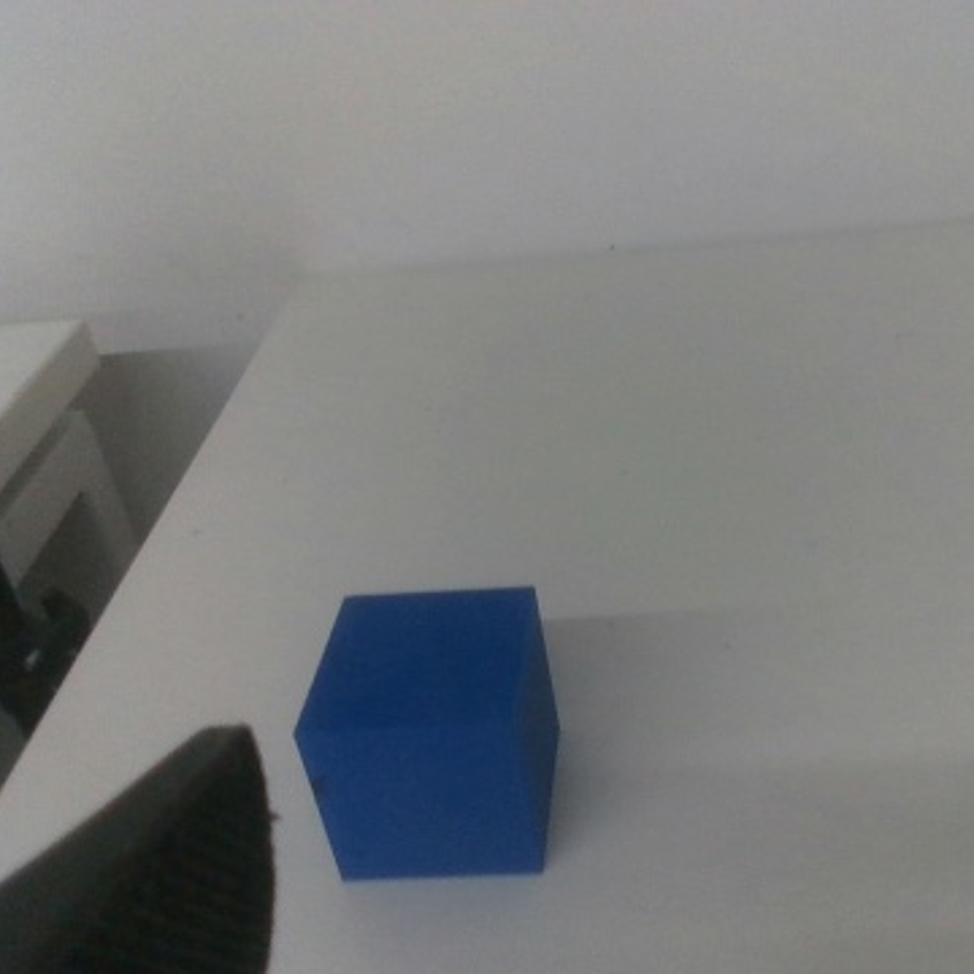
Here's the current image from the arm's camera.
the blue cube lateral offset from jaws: left 4.2 centimetres
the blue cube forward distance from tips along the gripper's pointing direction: 11.8 centimetres
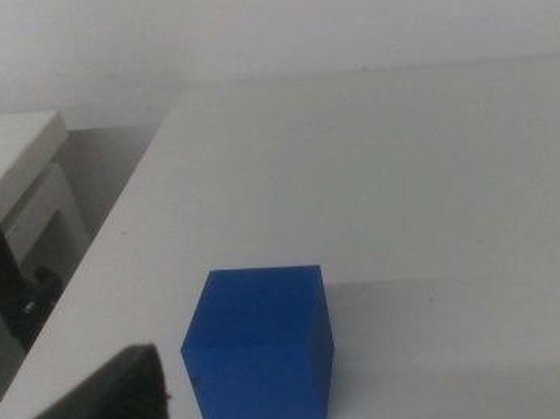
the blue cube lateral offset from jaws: left 4.2 centimetres
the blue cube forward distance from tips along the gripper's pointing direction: 11.8 centimetres
